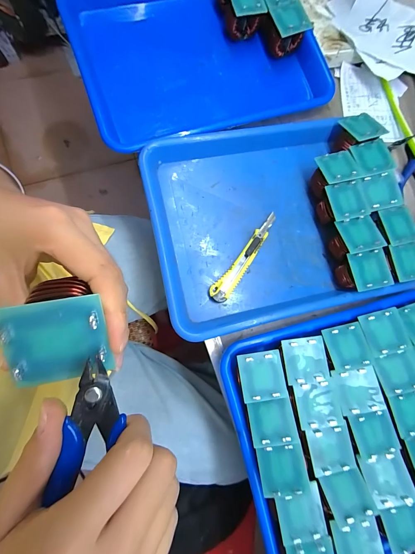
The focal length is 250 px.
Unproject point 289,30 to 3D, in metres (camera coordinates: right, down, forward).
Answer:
(0.113, -0.338, 0.338)

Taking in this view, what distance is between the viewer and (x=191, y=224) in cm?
32.4

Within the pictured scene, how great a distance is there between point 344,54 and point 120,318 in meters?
0.51

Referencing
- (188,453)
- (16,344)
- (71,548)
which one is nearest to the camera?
(71,548)

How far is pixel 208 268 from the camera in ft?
1.03

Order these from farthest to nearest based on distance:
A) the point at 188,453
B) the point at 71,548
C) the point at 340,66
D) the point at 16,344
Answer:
the point at 340,66 → the point at 188,453 → the point at 16,344 → the point at 71,548

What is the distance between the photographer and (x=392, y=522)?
0.25 metres

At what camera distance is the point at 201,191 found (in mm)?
332

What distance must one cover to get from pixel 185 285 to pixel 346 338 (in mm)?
195

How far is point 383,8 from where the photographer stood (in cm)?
37.4

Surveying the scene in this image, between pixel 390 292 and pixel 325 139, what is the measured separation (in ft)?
0.77

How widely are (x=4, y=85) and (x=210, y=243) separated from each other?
162.0cm

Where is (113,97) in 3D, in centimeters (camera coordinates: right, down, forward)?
(-12.7, -24.2, 33.3)

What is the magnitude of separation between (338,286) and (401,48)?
0.37 meters

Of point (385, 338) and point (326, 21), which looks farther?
point (326, 21)

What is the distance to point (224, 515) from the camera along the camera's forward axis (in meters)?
0.43

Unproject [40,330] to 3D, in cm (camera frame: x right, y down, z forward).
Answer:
(-7.9, 2.5, 11.7)

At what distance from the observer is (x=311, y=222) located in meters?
0.34

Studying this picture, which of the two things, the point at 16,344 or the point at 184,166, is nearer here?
the point at 16,344

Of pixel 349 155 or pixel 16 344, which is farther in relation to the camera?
pixel 349 155

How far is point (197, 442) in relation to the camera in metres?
0.35

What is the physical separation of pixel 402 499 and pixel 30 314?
37.4cm

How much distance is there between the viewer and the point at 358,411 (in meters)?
0.26
